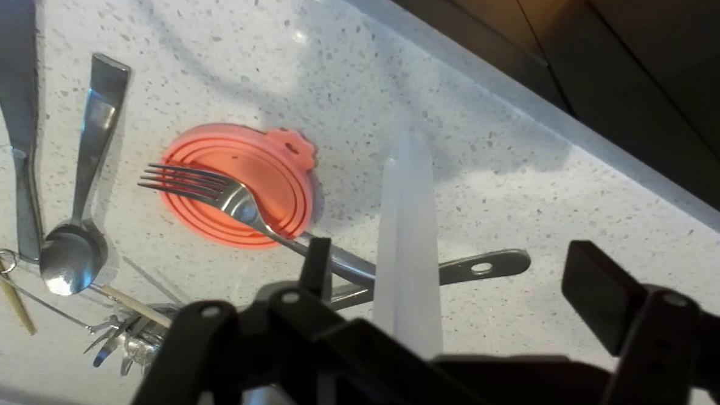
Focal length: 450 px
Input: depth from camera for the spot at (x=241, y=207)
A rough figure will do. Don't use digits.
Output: two hundred seventy millimetres
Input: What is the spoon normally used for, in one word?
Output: Eating
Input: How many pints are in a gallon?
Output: There are eight pints in a gallon.
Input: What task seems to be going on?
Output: A gripper seems to be picking up or sorting items on a speckled countertop.
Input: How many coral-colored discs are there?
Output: There is one coral-colored disc.
